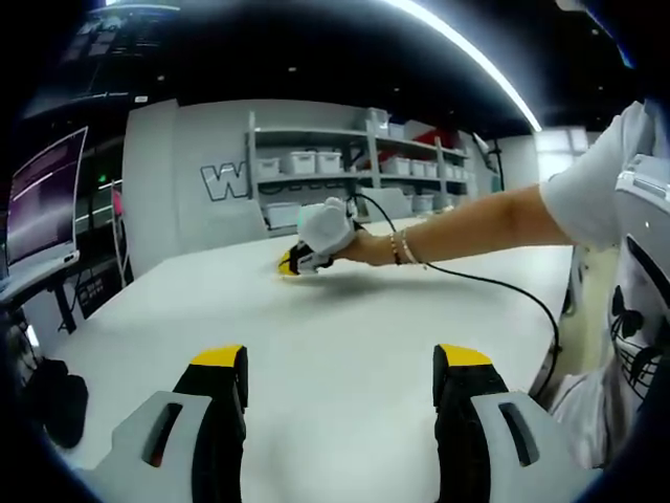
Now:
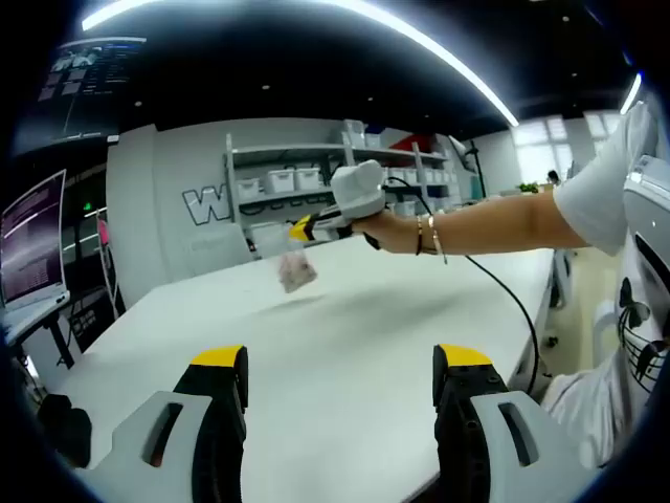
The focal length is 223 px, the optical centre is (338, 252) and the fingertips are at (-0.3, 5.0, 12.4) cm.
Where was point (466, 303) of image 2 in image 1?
[478, 296]
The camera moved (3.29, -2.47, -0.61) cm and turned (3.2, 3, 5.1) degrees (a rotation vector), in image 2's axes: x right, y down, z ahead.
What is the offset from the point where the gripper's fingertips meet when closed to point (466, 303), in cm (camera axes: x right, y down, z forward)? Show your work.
Match in image 1: (478, 296)
Lens distortion: too large to triangulate
Depth: about 28.0 cm
Right of the camera: about 18.7 cm
Down from the camera: about 7.5 cm
Offset = (right, down, depth) - fingertips = (18.7, 7.5, 28.0) - (-0.3, 5.0, 12.4) = (19.0, 2.5, 15.6) cm
If I closed now, would that point be between the fingertips? no
